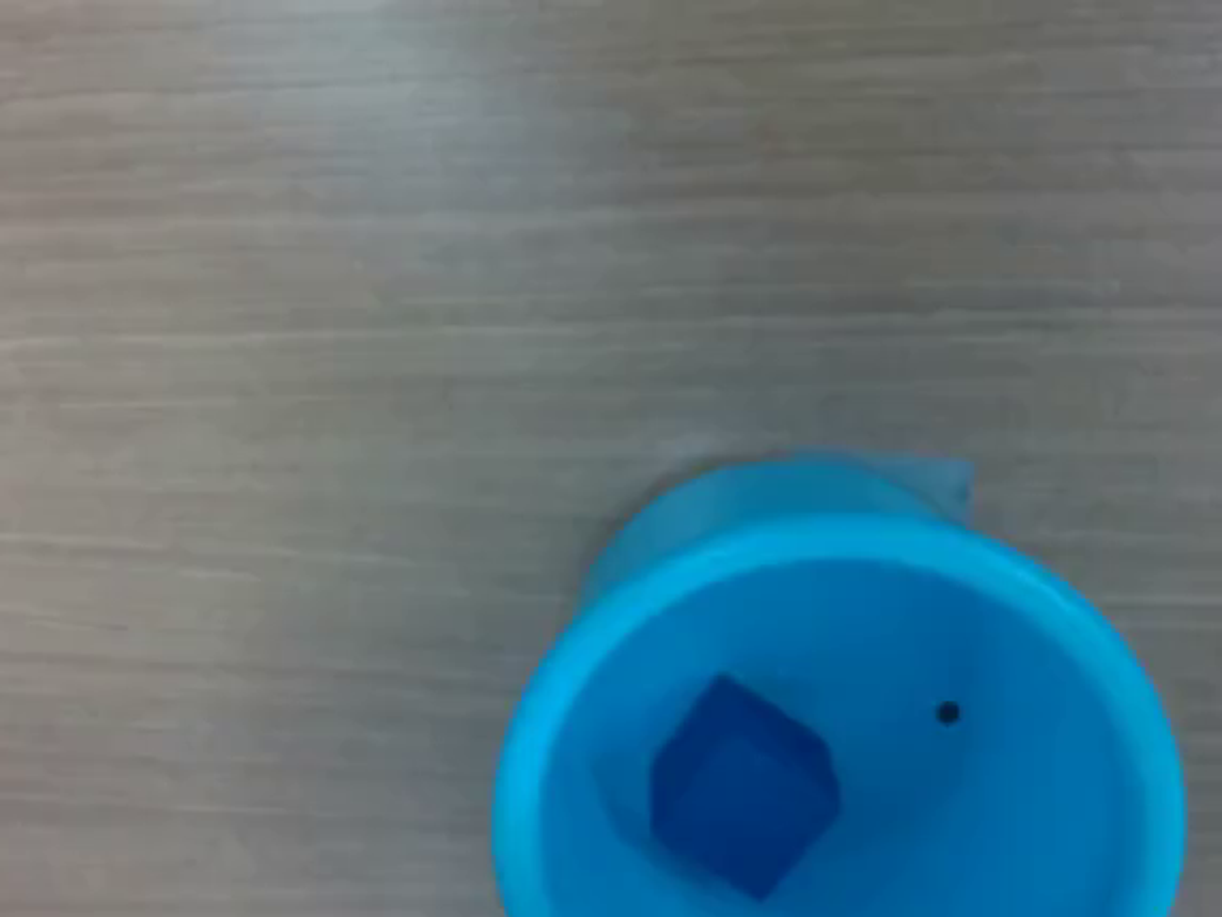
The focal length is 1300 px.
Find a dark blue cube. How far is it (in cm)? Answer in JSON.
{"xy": [744, 785], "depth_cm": 23.3}
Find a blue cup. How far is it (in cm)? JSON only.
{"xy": [988, 886], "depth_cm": 22.6}
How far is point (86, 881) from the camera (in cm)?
28.6
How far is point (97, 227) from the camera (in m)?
0.25
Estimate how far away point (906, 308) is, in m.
0.24
